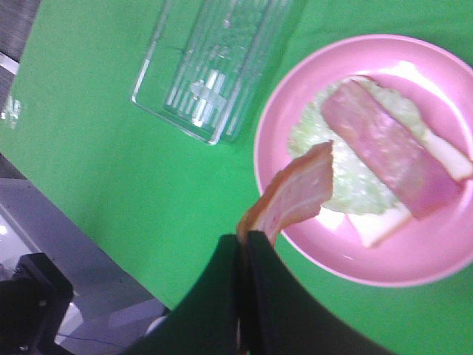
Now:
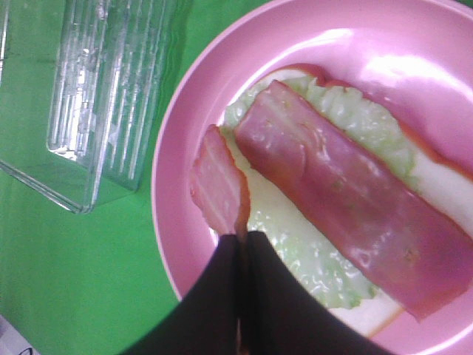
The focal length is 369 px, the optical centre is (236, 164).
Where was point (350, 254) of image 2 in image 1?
[385, 179]
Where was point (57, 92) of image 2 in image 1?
[178, 70]
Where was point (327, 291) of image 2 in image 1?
[367, 203]
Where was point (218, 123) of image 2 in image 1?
[305, 103]
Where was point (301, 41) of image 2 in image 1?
[368, 61]
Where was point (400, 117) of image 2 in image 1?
[420, 111]
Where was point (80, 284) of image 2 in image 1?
[167, 207]
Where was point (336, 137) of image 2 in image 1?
[385, 114]
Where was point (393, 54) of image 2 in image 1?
[421, 77]
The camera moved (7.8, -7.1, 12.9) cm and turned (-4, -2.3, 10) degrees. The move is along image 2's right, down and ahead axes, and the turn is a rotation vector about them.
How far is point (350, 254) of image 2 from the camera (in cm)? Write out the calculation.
Same point in image 1: (385, 179)
Lens distortion: small
Corrected for the turn = (385, 179) rotated by (4, 2.3, -10) degrees = (401, 125)
Parallax in y = 125 - 254 = -129 px
Pixels from centre = 125 - 164 = -39 px
Depth = (focal length · move down - pixels from centre · move ahead) / parallax = (369 · (-7.1) - (-39) · 12.9) / (-129) = (-2619.9 - (-503.1)) / (-129) = -2116.8 / (-129) = 16.4 cm
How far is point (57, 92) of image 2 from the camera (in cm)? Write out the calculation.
Same point in image 1: (178, 70)
Lens distortion: small
Corrected for the turn = (178, 70) rotated by (4, 2.3, -10) degrees = (174, 53)
Parallax in x = 174 - 57 = 117 px
Pixels from centre = 174 - 236 = -62 px
Depth = (focal length · move right - pixels from centre · move ahead) / parallax = (369 · 7.8 - (-62) · 12.9) / 117 = (2878.2 - (-799.8)) / 117 = 3678 / 117 = 31.4 cm
